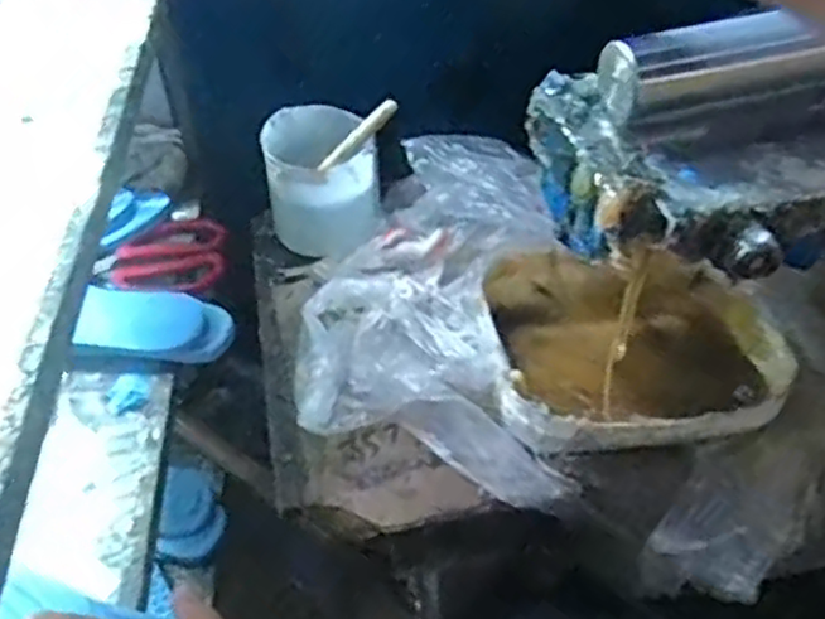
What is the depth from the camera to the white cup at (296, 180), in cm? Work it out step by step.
Edges: (317, 104), (317, 258)
Actual span across the view ≈ 13.0 cm
Apparent span = 258 − 104 = 154 px
Focal length ≈ 860 px
Depth = focal length × actual span / apparent span = 860 × 13.0 / 154 = 72.6 cm
